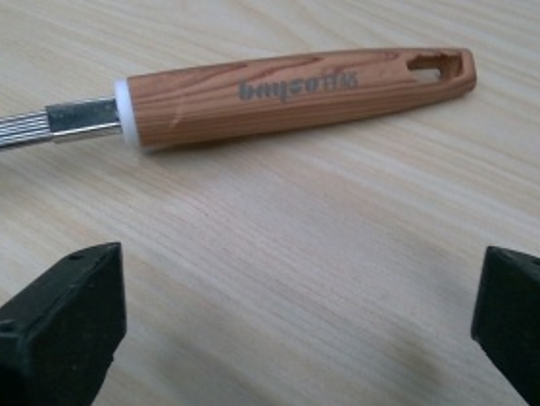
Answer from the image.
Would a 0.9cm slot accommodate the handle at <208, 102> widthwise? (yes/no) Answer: No
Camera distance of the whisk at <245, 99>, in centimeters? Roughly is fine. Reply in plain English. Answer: Maybe 13cm.
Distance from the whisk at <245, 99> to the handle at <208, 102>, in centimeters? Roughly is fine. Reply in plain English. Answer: I get 1cm.
